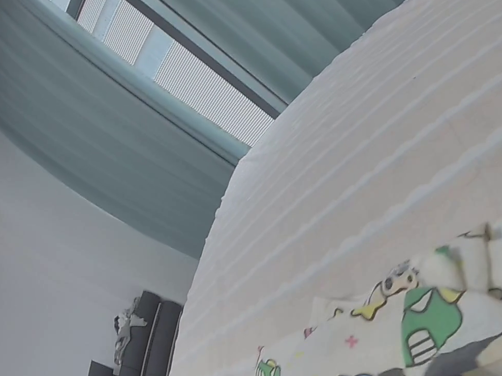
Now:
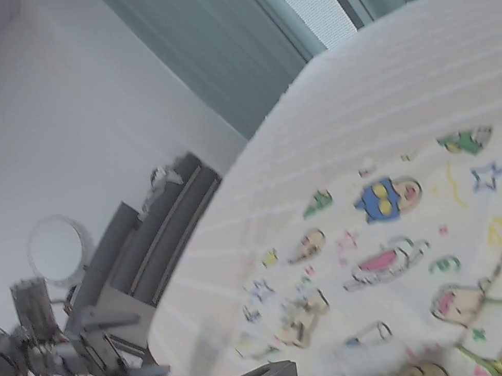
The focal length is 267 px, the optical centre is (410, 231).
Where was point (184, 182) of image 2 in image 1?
[149, 323]
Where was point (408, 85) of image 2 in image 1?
[339, 169]
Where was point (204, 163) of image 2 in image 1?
[164, 297]
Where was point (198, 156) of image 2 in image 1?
[155, 292]
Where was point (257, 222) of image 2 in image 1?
out of view
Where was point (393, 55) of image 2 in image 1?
[313, 137]
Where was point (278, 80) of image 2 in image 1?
[213, 193]
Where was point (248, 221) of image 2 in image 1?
out of view
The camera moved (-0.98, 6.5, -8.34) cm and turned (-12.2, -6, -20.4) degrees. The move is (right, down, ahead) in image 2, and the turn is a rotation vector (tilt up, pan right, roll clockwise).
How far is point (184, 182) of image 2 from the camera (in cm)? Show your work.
In image 1: (149, 323)
Lens distortion: too large to triangulate
Depth ≈ 169.8 cm
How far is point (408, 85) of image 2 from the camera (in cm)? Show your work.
In image 1: (339, 169)
Lens distortion: too large to triangulate
Depth ≈ 41.4 cm
